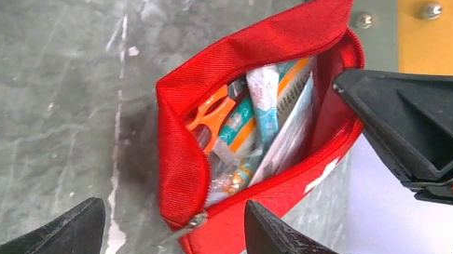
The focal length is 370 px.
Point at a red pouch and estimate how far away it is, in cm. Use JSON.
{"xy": [312, 28], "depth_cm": 19.4}
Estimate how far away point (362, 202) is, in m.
0.753
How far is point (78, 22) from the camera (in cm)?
20.7
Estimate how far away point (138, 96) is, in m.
0.247
